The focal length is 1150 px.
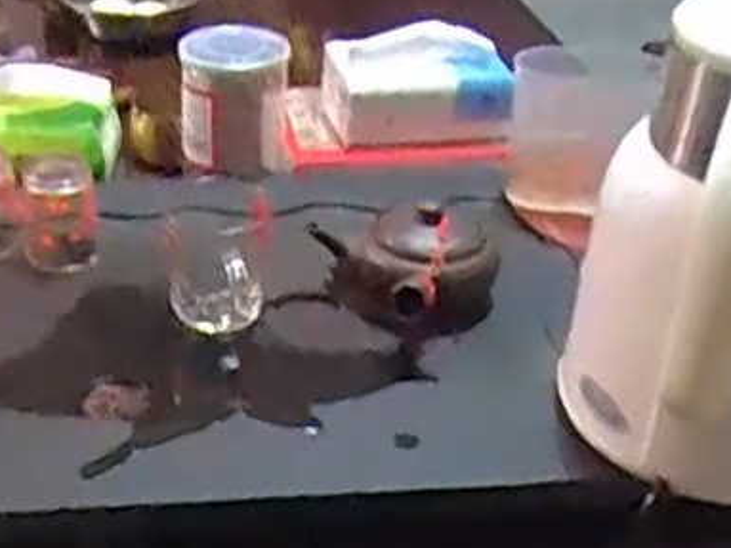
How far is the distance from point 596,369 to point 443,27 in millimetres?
382

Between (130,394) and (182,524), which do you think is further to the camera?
(130,394)

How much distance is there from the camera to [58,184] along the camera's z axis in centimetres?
75.6

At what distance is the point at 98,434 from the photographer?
62.7cm

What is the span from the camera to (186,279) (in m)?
0.71

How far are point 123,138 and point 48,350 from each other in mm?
342

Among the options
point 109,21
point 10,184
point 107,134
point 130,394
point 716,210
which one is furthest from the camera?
point 109,21

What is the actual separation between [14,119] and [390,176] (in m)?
0.30

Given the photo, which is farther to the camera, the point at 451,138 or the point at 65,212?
the point at 451,138

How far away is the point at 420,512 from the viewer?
62.4cm

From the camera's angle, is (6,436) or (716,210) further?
(6,436)

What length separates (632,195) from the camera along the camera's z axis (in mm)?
610

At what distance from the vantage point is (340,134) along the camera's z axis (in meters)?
0.94

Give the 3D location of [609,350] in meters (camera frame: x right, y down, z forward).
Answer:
(0.127, 0.040, 0.628)

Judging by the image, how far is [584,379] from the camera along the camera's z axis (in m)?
0.64

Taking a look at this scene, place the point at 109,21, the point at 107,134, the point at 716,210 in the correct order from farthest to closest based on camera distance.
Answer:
the point at 109,21
the point at 107,134
the point at 716,210

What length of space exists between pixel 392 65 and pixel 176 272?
0.968ft

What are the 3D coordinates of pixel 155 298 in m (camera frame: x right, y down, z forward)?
(-0.134, 0.016, 0.725)

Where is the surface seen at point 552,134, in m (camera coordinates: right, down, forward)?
(0.154, -0.117, 0.985)

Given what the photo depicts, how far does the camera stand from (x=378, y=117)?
0.94 meters

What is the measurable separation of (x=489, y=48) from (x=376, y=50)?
0.11 meters

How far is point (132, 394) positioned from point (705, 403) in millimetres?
305

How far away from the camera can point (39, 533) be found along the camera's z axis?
0.58 metres
